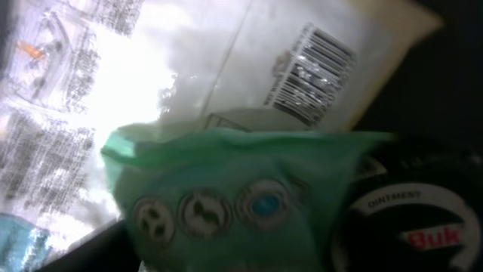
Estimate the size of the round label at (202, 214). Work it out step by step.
True size: about 1.5 cm
Endpoints: (182, 225), (228, 201)
Apparent size = sqrt((228 - 182)^2 + (225 - 201)^2) = 52 px
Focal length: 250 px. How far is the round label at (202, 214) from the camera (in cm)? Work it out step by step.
Depth = focal length * true size / apparent size = 250 * 1.5 / 52 = 7.2 cm
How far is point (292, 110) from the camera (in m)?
0.076
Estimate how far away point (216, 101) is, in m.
0.076
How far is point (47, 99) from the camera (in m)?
0.080
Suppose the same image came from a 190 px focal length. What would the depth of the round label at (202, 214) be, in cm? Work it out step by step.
Depth = focal length * true size / apparent size = 190 * 1.5 / 52 = 5.5 cm
